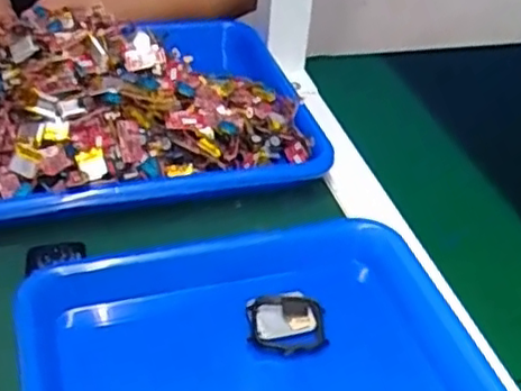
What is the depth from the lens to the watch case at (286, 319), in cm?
44.1
